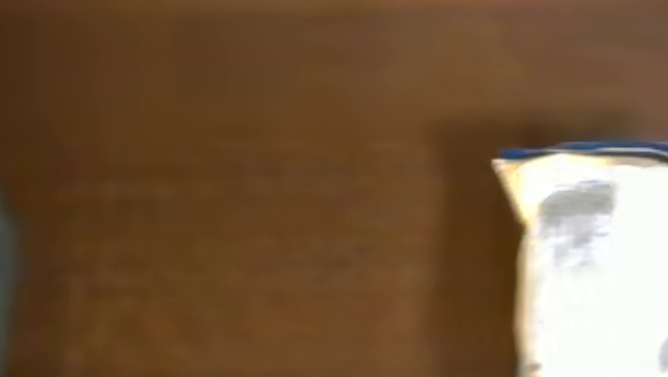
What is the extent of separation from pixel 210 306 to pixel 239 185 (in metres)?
0.077

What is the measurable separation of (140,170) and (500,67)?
9.48 inches

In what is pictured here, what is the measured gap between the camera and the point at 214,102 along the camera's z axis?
1.347 feet

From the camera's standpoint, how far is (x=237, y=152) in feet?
1.312

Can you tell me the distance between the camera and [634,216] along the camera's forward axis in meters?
0.331

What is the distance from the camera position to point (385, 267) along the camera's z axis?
14.96 inches

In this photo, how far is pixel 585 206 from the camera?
0.337 m

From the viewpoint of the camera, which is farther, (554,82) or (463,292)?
(554,82)

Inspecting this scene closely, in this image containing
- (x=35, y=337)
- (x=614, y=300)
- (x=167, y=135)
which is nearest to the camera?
(x=614, y=300)

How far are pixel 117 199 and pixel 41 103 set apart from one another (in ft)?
0.277

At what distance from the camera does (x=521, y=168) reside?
0.355 metres

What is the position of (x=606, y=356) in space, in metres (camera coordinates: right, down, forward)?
(0.136, 0.084, 0.315)

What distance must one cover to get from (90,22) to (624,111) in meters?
0.355

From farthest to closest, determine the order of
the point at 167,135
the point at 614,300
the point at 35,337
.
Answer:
the point at 167,135 > the point at 35,337 > the point at 614,300

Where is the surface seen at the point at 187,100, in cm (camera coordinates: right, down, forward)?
(-9.5, -5.7, 41.0)

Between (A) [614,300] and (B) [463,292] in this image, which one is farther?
(B) [463,292]

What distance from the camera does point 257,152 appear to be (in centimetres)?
40.0

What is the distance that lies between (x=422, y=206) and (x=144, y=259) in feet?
0.567

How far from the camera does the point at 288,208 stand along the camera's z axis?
38.9cm

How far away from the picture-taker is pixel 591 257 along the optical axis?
1.073 ft

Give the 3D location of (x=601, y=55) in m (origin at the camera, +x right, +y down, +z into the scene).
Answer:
(0.174, -0.086, 0.430)

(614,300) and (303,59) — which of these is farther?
(303,59)

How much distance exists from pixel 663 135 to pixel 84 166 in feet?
1.205
